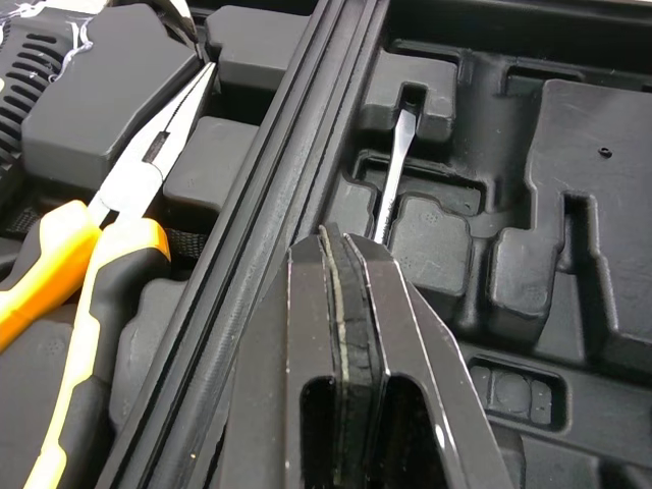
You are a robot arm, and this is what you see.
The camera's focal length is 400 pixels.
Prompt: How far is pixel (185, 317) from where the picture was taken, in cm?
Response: Depth: 9.3 cm.

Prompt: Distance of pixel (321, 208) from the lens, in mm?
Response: I'd say 108 mm.

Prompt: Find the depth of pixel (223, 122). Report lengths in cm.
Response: Roughly 12.4 cm.

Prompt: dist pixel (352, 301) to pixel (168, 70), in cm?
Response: It comes to 10.9 cm.

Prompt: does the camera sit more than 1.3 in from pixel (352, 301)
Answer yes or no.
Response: Yes.

